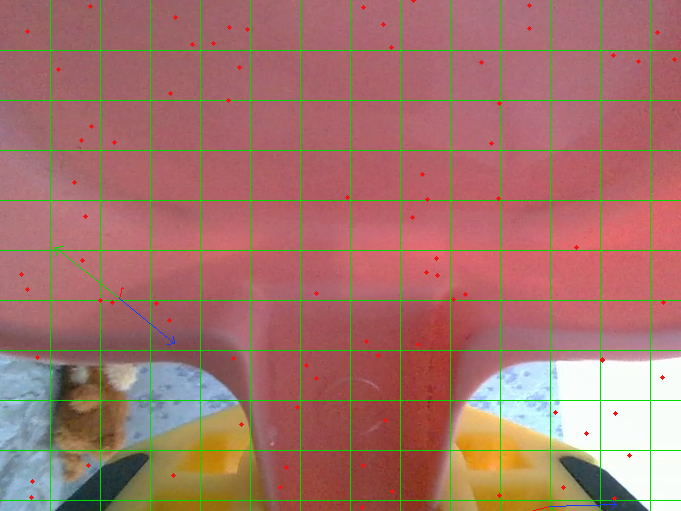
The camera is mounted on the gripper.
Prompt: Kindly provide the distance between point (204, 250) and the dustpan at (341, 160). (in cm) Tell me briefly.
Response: Looks like 2.7 centimetres.

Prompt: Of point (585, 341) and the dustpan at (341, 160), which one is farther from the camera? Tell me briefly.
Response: That's the dustpan at (341, 160).

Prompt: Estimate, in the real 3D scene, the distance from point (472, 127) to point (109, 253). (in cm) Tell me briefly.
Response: My estimate is 6.2 centimetres.

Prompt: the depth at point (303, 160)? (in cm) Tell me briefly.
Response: About 7.3 centimetres.

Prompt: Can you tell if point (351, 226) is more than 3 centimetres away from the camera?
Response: yes

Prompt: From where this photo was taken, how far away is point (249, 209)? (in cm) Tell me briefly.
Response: Its depth is about 7.4 centimetres.

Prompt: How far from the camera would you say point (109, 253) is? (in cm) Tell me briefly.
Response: The depth is 6.3 centimetres.

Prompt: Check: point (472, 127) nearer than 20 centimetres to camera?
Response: yes

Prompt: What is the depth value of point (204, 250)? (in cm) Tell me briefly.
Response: I'd say 6.6 centimetres.

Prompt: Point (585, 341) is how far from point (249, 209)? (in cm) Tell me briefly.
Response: 5.5 centimetres

